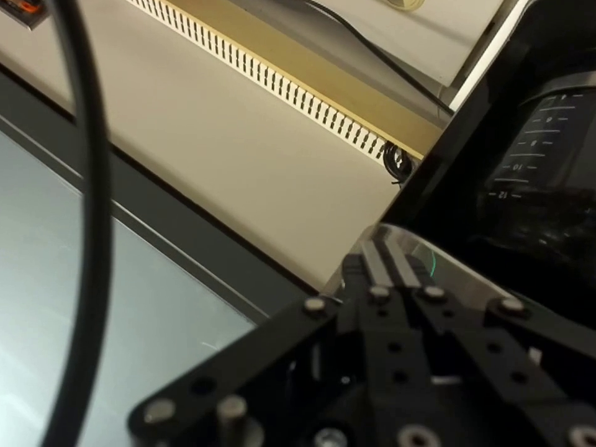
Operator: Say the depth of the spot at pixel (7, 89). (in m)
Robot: 0.68 metres.
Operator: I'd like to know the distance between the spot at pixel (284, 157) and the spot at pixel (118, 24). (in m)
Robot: 0.36 metres.
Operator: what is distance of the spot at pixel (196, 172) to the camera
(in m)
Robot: 0.64 metres.
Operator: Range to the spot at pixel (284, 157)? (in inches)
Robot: 26 inches.
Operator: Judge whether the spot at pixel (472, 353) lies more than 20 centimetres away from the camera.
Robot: No.
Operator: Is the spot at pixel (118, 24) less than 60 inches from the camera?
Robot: Yes.
